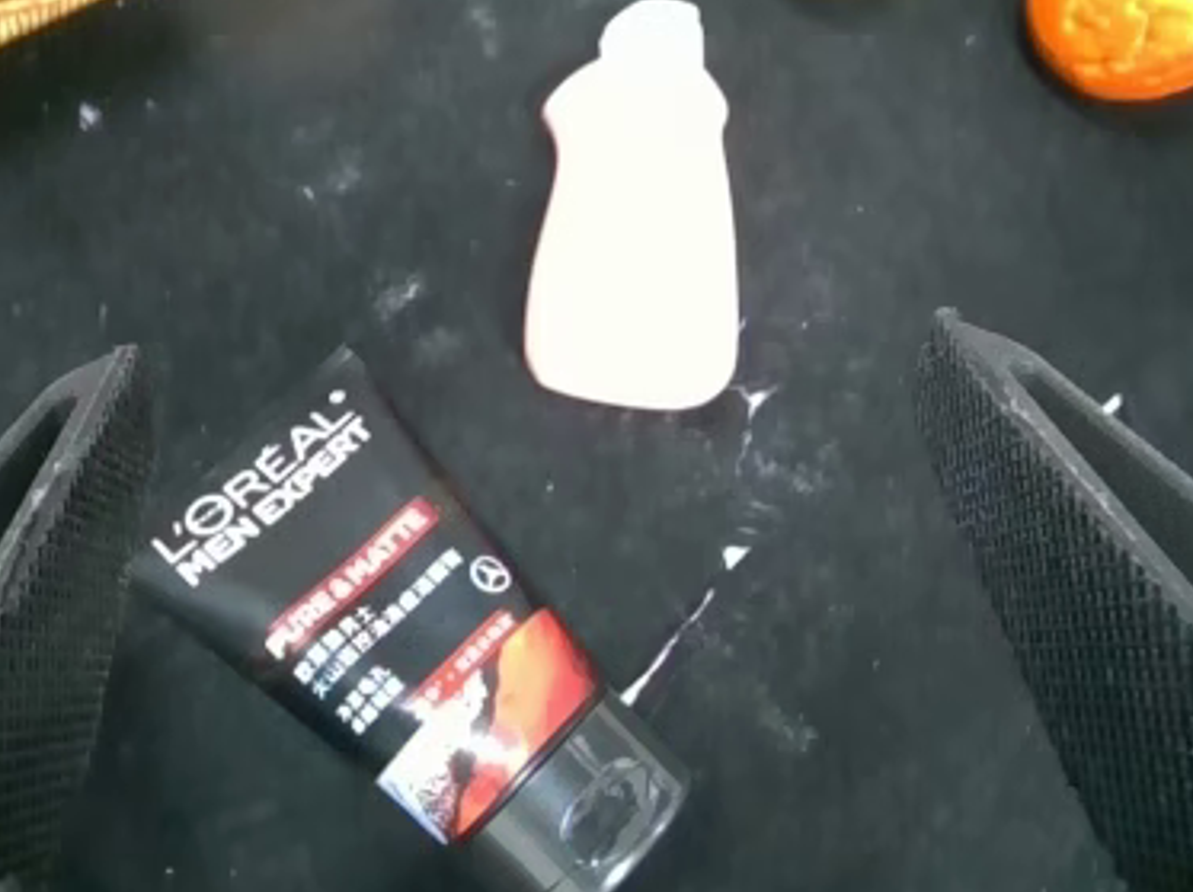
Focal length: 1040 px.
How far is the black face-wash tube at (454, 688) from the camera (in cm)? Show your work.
Actual size ~ 12.2 cm
Opposite edges: (231, 457), (629, 869)
Size in the image = sqrt((629 - 231)**2 + (869 - 457)**2) = 573 px
Distance = focal length * actual size / size in the image = 1040 * 12.2 / 573 = 22.1 cm
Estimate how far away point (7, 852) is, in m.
0.082
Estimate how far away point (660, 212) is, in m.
0.265
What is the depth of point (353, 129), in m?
0.276
